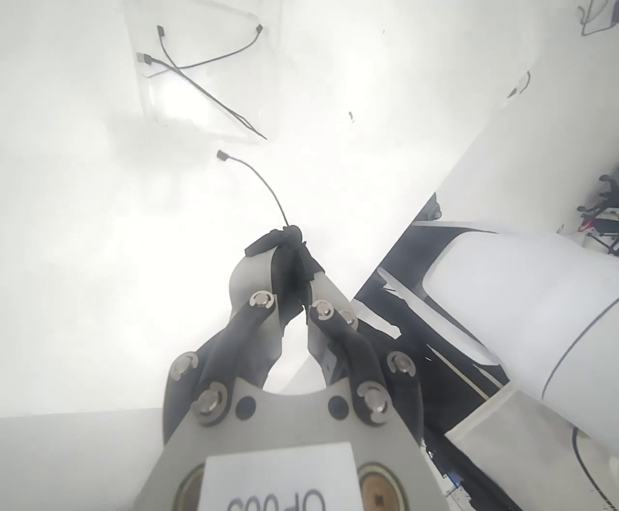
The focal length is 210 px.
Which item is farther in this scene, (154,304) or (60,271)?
(154,304)

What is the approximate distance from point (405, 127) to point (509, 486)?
87.2cm

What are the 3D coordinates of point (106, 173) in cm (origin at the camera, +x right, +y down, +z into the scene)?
(-16.1, -6.7, 18.2)

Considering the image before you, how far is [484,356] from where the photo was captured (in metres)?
0.364

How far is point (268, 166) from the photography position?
23.2 cm

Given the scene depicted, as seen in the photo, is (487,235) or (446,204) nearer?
(487,235)

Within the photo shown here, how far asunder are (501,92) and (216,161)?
41.6cm

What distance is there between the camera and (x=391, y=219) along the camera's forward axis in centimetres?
34.7

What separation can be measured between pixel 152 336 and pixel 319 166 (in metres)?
0.293

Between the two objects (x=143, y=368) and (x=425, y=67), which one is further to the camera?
(x=143, y=368)

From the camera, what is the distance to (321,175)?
0.262 m

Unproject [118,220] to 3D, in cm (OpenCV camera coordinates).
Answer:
(-16.7, -3.1, 20.0)

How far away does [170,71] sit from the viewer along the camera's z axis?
0.169m

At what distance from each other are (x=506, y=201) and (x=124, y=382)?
254.2 centimetres

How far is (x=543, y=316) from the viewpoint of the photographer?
28.7 centimetres

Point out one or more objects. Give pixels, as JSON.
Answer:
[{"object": "thin black zip tie", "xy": [259, 177]}]

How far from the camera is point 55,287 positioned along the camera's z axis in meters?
0.205

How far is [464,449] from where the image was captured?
0.606 m
